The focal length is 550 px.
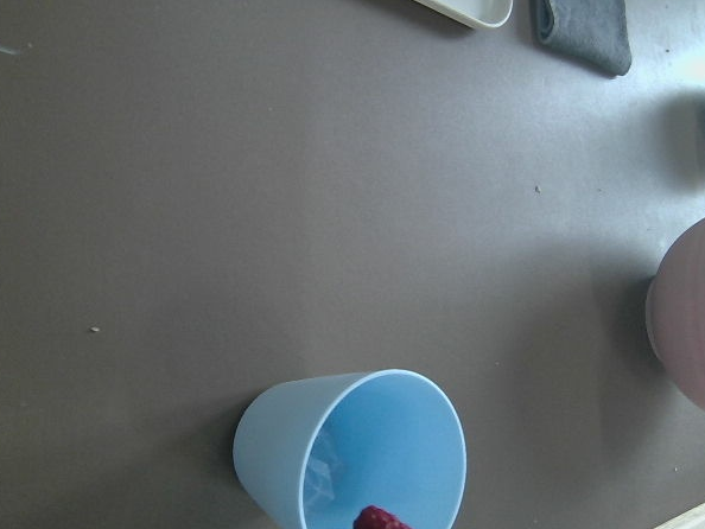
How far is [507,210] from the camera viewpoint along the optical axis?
384 millimetres

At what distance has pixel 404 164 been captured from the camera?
0.333 m

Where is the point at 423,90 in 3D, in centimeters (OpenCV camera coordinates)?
(4.5, -11.0, 34.9)

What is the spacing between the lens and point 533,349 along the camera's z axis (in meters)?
0.383

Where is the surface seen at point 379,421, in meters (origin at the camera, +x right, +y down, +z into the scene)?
(0.012, 0.073, 0.254)

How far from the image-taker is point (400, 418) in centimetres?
24.3

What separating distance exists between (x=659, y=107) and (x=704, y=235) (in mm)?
175

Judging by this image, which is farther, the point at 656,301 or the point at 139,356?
the point at 656,301

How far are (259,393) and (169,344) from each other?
4.9 cm

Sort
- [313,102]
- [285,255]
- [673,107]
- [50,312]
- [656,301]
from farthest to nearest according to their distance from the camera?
[673,107] > [656,301] > [313,102] > [285,255] > [50,312]

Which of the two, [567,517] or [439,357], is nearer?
[439,357]

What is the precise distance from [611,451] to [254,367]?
311 millimetres

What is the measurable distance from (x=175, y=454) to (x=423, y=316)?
15.7 centimetres

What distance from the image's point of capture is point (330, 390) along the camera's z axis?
20.5 centimetres

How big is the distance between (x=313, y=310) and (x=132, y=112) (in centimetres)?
12.6

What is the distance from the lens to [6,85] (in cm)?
21.8

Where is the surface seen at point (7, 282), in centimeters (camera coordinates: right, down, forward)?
(-13.0, 0.7, 21.0)

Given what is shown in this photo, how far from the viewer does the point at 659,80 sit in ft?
1.770

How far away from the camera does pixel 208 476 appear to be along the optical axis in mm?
245

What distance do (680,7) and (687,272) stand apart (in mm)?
346

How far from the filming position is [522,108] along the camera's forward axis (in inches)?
16.00

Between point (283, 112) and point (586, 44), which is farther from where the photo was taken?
point (586, 44)

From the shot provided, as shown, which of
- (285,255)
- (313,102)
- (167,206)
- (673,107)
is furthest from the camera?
(673,107)
